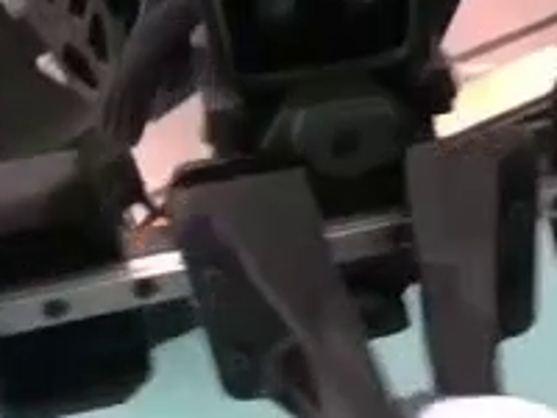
farthest of the spot at <310, 319> and the spot at <547, 344> ... The spot at <547, 344>.
the spot at <310, 319> → the spot at <118, 241> length ... 5 centimeters.
the spot at <79, 15> distance from the spot at <555, 59> ... 49 centimeters.
camera-to-spot at <324, 316> distance ... 17 centimeters.
distance the spot at <547, 344> to the spot at <324, 316> ... 30 centimeters.
farther one between the spot at <79, 15> and the spot at <257, 37> ... The spot at <79, 15>.
the spot at <118, 241> distance from viewpoint ... 20 centimeters.
camera range to the spot at <555, 59> ... 71 centimeters.
